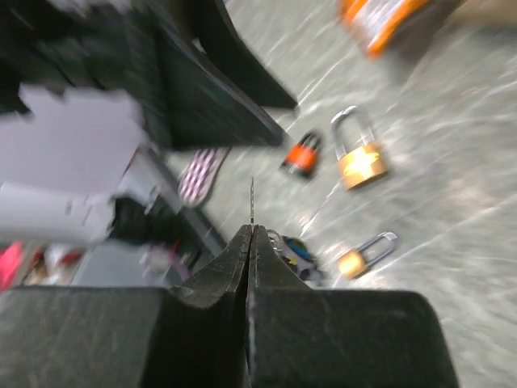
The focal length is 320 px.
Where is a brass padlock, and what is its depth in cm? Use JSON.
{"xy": [361, 165], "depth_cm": 40.2}
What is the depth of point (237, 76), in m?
0.255
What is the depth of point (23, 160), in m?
0.687
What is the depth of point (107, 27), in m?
0.189
